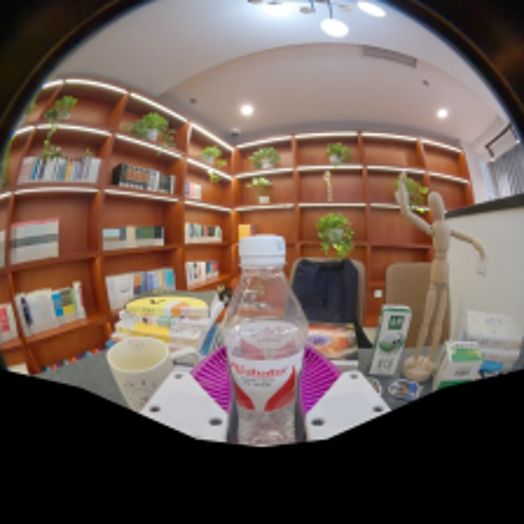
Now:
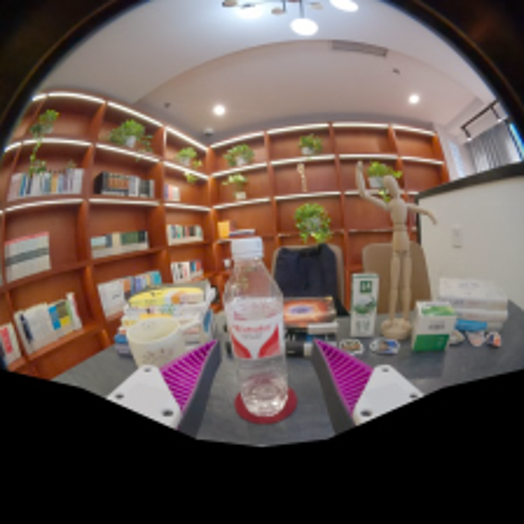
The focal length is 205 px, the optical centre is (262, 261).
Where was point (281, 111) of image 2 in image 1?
[310, 115]
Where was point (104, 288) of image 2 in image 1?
[112, 281]
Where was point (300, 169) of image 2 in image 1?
[326, 177]
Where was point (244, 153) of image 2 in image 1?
[270, 156]
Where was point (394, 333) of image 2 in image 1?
[416, 374]
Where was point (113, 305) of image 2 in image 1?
[121, 298]
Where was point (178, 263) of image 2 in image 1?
[194, 262]
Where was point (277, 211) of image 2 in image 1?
[300, 219]
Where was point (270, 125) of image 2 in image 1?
[298, 129]
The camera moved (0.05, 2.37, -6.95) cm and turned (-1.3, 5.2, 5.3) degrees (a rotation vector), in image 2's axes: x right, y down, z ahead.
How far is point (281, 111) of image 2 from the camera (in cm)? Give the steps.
Match in image 1: (310, 115)
Lens distortion: too large to triangulate
Depth by eye ≈ 187.1 cm
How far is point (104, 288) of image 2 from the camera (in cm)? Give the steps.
Match in image 1: (112, 281)
Lens distortion: too large to triangulate
Depth by eye ≈ 114.9 cm
